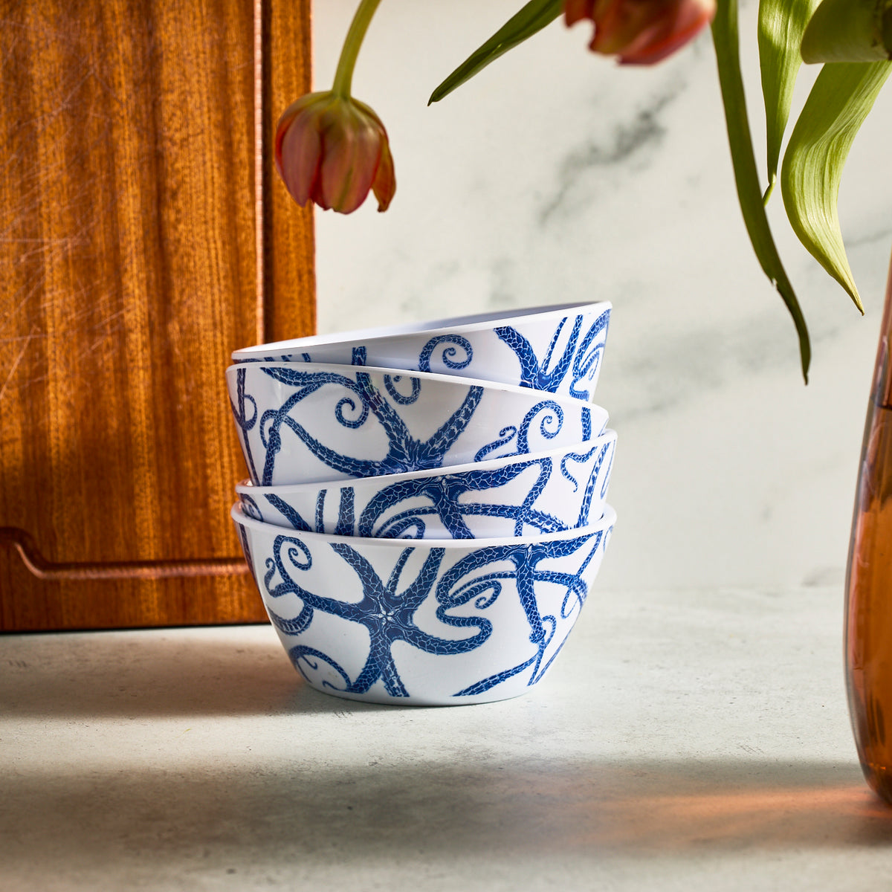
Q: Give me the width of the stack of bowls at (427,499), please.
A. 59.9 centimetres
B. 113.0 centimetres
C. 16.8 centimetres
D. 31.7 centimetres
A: C
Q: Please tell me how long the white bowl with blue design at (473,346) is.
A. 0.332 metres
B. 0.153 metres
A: B
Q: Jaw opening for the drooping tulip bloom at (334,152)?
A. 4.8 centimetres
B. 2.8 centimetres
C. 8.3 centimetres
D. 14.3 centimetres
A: A
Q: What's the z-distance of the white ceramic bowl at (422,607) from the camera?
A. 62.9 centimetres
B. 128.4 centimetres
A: A
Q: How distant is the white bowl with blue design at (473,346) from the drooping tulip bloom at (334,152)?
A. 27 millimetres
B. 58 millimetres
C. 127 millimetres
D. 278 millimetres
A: C
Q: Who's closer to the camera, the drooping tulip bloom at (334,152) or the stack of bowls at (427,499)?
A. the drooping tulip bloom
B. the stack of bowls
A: A
